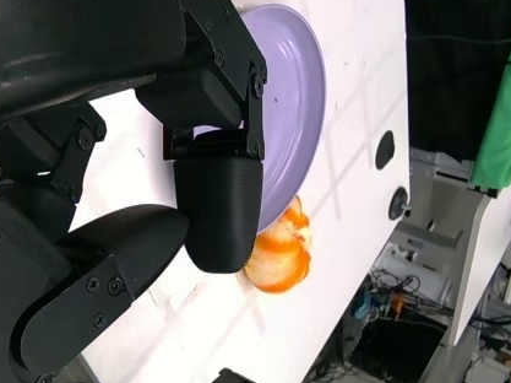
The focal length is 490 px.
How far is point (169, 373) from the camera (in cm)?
44.4
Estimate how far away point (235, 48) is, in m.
0.134
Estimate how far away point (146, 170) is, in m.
0.352
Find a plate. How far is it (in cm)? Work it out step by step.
Position in the image: (292, 97)
Edges: (279, 5), (295, 195)
Size in pixels = sqrt((295 - 279)^2 + (195 - 5)^2) = 191 px
Physical size: about 17.6 cm
Depth = focal length * physical size / size in pixels = 490 * 17.6 / 191 = 45.2 cm
